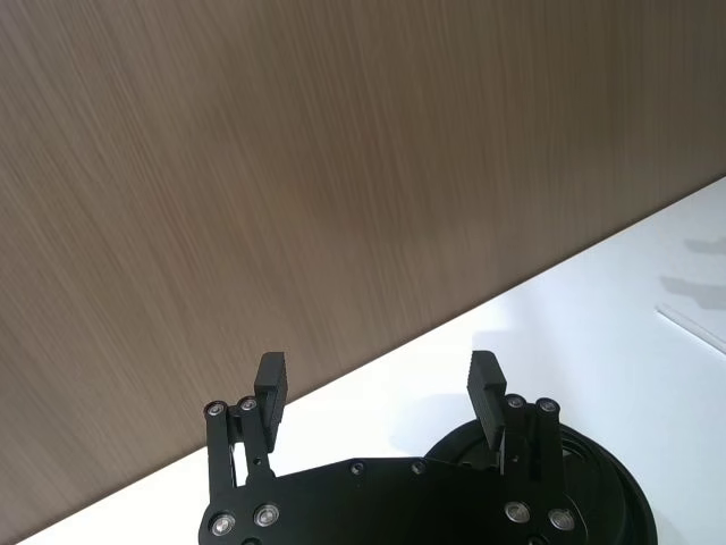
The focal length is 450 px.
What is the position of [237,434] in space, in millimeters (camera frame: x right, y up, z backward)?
(-42, -54, -150)

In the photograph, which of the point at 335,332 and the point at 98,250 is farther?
the point at 335,332

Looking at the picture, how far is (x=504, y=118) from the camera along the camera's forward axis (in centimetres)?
42.3

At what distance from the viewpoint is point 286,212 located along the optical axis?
14.21 inches

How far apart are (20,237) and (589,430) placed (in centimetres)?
40.1

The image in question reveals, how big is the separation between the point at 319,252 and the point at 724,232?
1.449 feet

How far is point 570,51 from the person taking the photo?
0.43 metres

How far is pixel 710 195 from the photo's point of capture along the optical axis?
1.843ft

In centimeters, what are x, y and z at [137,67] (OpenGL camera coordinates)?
(-14.6, 13.5, -28.9)

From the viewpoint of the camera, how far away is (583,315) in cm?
41.7

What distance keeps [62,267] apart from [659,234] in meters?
0.59

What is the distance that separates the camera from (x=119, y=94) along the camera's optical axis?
289 millimetres

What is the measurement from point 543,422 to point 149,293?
0.29 m

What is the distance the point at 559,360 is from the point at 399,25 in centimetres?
30.3

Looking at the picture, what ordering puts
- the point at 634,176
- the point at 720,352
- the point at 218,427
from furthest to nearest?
the point at 634,176, the point at 720,352, the point at 218,427

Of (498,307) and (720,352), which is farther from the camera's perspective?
(498,307)

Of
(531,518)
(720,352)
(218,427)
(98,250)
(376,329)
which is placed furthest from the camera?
(376,329)

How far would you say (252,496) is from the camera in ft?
0.38

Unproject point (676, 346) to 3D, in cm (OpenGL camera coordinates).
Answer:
(24.9, -5.7, -35.0)

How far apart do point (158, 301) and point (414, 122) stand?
0.26 meters

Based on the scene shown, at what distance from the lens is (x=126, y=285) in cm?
32.6

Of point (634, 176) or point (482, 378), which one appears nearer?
point (482, 378)

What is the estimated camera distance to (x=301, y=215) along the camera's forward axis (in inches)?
14.44
